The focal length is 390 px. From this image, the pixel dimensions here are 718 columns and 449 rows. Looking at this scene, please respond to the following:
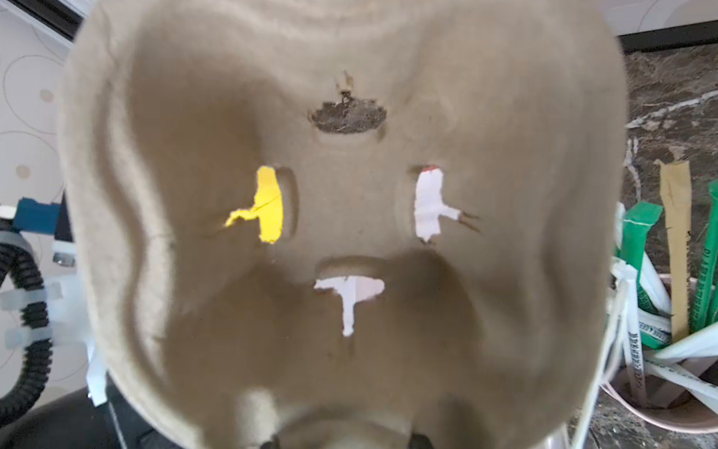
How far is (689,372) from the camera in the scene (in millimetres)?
283

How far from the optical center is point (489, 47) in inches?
2.73

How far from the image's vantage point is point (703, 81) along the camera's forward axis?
399 millimetres

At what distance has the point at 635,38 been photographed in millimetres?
451

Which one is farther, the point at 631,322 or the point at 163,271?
the point at 631,322

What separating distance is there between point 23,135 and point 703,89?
830mm

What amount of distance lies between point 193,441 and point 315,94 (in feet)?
0.244

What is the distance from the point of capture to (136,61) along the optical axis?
66 mm

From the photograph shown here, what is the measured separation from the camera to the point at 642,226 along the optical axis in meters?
0.219

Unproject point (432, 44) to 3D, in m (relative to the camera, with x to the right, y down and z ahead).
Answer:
(0.013, -0.030, 0.071)

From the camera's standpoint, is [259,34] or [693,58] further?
[693,58]

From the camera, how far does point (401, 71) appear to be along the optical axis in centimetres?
7.9

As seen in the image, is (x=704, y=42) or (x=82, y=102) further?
(x=704, y=42)

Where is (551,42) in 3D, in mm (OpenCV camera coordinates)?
(30, -27, 64)

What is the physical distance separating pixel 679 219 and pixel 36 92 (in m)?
0.758

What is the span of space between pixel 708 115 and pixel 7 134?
2.747 feet

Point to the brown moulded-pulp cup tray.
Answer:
[343,132]

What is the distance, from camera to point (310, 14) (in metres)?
0.066
